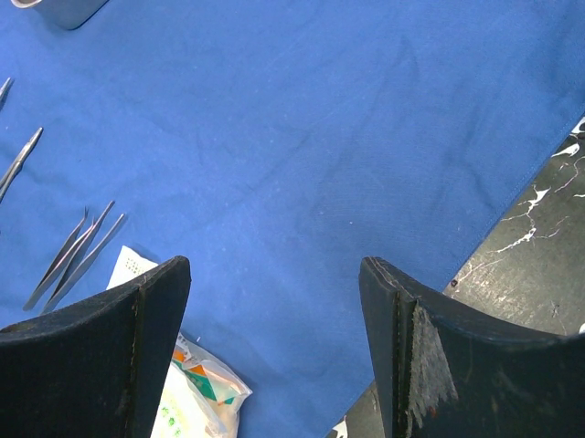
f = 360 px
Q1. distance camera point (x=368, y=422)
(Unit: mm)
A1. Around 243 mm

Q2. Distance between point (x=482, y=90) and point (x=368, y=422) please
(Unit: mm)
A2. Around 238 mm

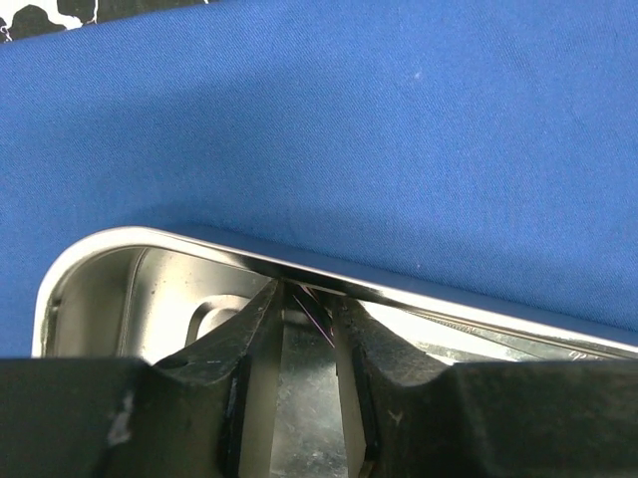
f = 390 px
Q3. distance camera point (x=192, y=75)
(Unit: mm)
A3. Around 133 mm

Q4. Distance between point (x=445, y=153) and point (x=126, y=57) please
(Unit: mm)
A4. Around 115 mm

